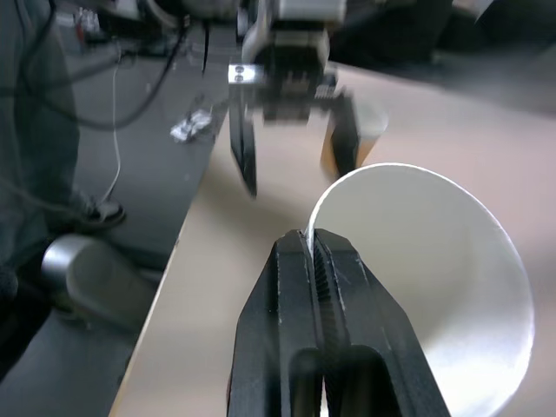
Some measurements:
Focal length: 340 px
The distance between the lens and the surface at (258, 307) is 0.07 meters.
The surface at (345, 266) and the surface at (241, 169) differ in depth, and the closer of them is the surface at (345, 266).
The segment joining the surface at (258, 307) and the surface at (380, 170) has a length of 0.07 meters.
